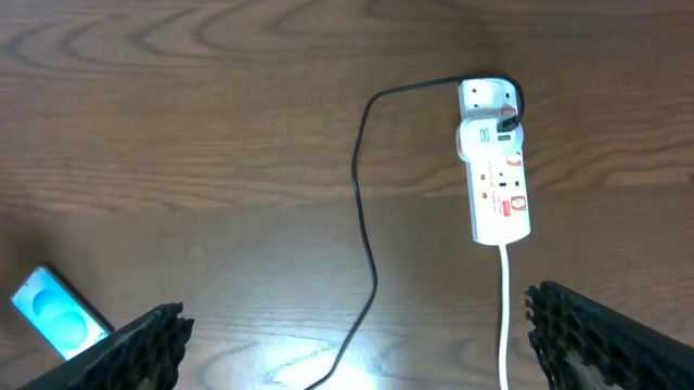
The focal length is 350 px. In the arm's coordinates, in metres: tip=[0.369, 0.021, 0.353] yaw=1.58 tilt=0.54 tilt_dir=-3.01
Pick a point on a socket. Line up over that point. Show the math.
Socket: at (499, 172)
Going straight down, the gripper lands at: (365, 250)
Error right in the picture ≈ 0.161 m
Error up in the picture ≈ 0.096 m
Picture right, in the arm's axes = (cos(yaw), sin(yaw)) = (cos(1.58), sin(1.58)) = (-0.009, 1.000)
Picture up, in the arm's axes = (-sin(yaw), cos(yaw)) = (-1.000, -0.009)
Move = error right × picture right + error up × picture up = 0.161 × (-0.009, 1.000) + 0.096 × (-1.000, -0.009) = (-0.097, 0.160) m
New position = tip + move = (0.369, 0.021) + (-0.097, 0.160) = (0.272, 0.181) m
Length of the move = √((-0.097)² + 0.160²) = 0.187 m
Lined up before moving (within 0.02 m)? 0.187 ≥ 0.02, so no
